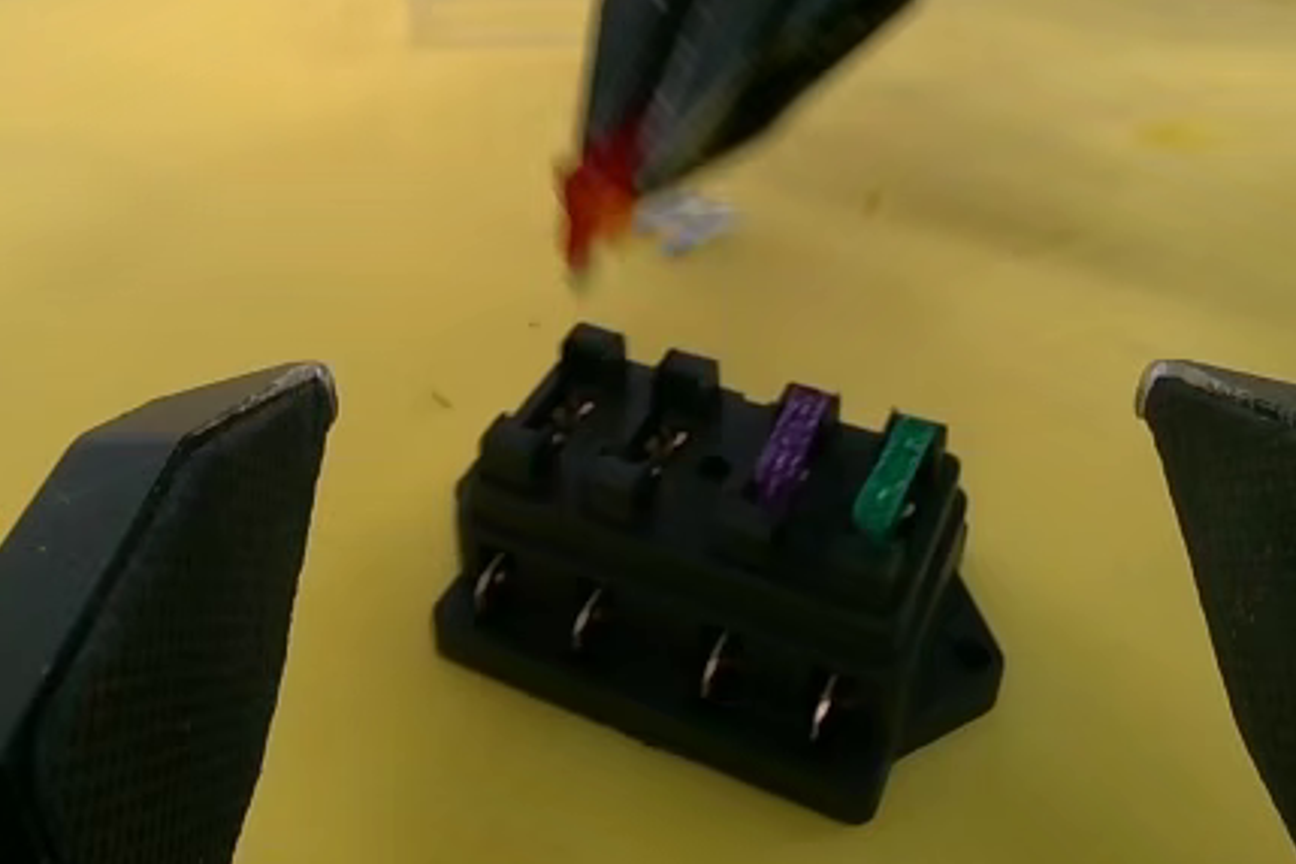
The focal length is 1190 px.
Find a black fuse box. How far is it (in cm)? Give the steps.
Position in the image: (720, 569)
Edges: (478, 456), (1002, 668)
Size in pixels = √((1002 − 478)² + (668 − 456)²) = 565 px
Physical size ≈ 7.6 cm
Distance from the camera = focal length × physical size ÷ size in pixels = 1190 × 7.6 ÷ 565 = 16.0 cm
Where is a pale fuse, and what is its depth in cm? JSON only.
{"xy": [696, 219], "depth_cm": 26.3}
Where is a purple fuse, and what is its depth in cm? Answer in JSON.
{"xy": [786, 445], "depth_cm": 15.2}
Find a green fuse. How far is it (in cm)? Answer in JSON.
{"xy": [892, 481], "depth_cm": 14.5}
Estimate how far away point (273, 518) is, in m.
0.088
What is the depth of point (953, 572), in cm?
16.9
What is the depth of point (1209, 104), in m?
0.309
